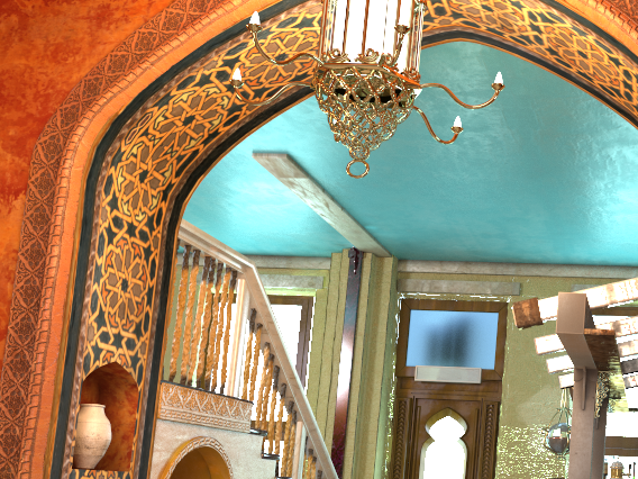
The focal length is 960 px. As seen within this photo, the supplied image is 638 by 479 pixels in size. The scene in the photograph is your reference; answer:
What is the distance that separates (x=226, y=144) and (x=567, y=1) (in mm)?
2643

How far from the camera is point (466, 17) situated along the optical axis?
642cm

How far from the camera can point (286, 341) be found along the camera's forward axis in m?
13.9

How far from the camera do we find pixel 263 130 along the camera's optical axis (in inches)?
364

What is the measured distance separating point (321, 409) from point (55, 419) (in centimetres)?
750

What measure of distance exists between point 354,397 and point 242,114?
21.5ft

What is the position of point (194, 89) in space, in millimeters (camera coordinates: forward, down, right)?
(6395, -882, -723)

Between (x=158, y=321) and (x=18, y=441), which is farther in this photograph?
(x=158, y=321)

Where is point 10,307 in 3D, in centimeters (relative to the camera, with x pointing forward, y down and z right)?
(596, 41, -166)

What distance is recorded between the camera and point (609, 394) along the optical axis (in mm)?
8831

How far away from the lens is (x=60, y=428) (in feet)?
19.0

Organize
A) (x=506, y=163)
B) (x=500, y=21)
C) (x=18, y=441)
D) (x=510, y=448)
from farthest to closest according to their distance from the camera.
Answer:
(x=510, y=448) > (x=506, y=163) > (x=500, y=21) > (x=18, y=441)

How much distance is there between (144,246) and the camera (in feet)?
21.8

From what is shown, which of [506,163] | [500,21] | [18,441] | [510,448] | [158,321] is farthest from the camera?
[510,448]

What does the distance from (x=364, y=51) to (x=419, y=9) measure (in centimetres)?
39

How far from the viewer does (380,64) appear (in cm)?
435

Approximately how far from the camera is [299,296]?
14.1 metres

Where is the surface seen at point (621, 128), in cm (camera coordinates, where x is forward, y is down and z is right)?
(797, -97, 249)

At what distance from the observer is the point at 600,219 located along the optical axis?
10547 millimetres

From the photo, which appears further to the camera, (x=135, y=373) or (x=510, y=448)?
(x=510, y=448)

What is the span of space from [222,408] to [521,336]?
6091 millimetres

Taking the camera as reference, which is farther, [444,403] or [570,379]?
[444,403]

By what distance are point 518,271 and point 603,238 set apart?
1.82m
